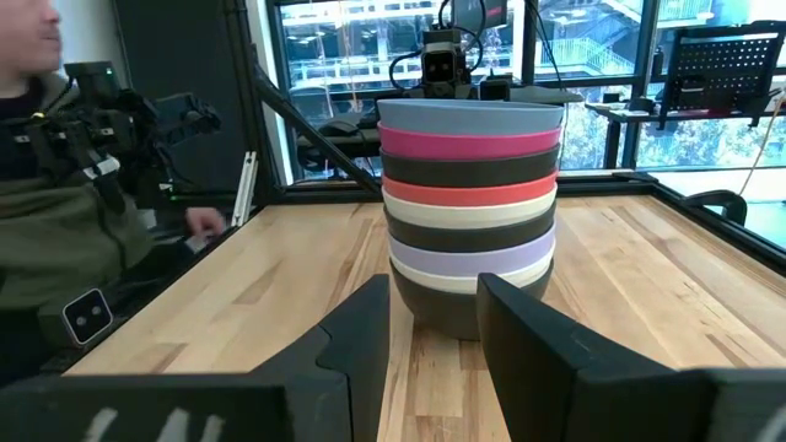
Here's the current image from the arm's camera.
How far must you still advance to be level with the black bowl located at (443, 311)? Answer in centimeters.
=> 18.8
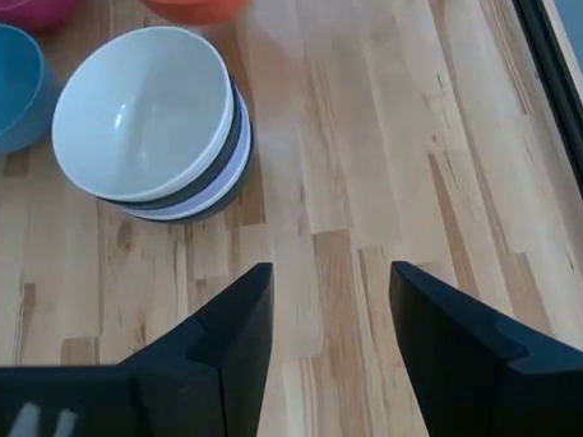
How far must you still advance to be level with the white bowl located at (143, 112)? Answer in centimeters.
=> 30.8
